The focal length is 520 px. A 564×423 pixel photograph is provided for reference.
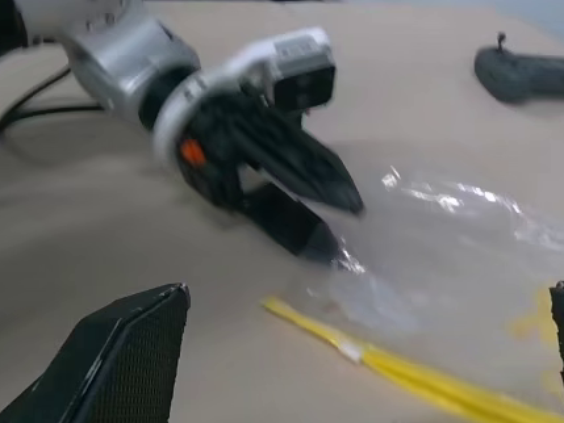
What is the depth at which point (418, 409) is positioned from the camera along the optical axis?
23.3cm

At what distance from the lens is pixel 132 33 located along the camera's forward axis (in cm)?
31.9

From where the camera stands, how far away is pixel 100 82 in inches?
12.64

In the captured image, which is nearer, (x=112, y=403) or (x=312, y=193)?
(x=112, y=403)

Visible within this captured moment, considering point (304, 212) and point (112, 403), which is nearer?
point (112, 403)

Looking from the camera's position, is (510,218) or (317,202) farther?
(510,218)

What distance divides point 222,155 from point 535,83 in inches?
14.88

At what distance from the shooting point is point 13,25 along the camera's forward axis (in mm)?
282

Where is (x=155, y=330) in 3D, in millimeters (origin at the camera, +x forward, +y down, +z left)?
(83, 19, 20)

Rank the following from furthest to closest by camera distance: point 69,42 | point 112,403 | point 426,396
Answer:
point 69,42 > point 426,396 > point 112,403

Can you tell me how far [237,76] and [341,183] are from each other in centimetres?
9.4

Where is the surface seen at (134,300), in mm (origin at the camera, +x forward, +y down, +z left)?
(87, 15, 24)

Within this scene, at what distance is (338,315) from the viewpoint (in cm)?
27.1

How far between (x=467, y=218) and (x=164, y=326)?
299 millimetres

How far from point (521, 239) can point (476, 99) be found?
0.773 ft

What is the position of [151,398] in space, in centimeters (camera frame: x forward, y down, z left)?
(8.0, 2.9, 2.0)

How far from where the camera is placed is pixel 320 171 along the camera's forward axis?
26.4 centimetres

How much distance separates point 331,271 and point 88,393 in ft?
0.786

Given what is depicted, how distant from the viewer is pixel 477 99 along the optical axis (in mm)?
527

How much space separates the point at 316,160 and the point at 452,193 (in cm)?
14.8

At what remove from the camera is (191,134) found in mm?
298

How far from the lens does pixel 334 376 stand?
0.795 ft

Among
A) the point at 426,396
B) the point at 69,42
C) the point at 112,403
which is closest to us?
the point at 112,403
